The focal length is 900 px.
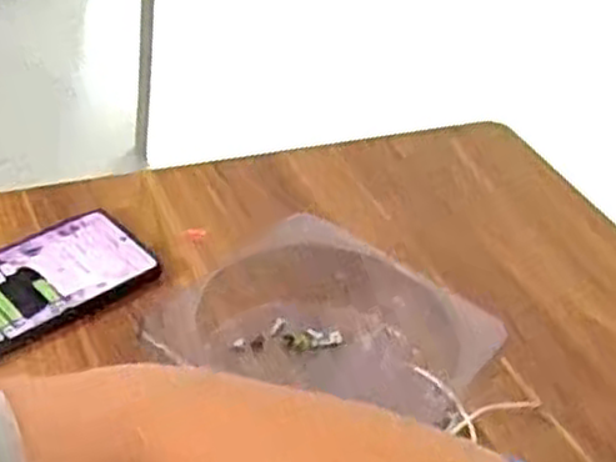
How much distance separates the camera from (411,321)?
615 mm

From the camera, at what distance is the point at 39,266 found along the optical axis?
23.10 inches

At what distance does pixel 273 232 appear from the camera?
57.6 cm

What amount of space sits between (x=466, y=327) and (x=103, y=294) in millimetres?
230

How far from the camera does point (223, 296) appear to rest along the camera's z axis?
1.905ft

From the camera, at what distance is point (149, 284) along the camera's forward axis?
1.959 ft

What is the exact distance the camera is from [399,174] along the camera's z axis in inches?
28.66

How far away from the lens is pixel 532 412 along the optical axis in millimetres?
559

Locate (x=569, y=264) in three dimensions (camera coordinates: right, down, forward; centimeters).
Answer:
(19.0, 2.4, 67.6)

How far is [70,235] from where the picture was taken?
0.610 m

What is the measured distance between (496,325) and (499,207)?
202 mm

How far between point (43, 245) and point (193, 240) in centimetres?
10.5

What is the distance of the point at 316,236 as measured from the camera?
0.582m

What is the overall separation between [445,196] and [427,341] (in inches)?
5.60

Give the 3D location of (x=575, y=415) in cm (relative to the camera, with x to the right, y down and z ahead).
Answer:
(16.2, 11.2, 56.3)

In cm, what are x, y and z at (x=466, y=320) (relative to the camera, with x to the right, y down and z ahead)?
(9.2, 5.2, 53.3)
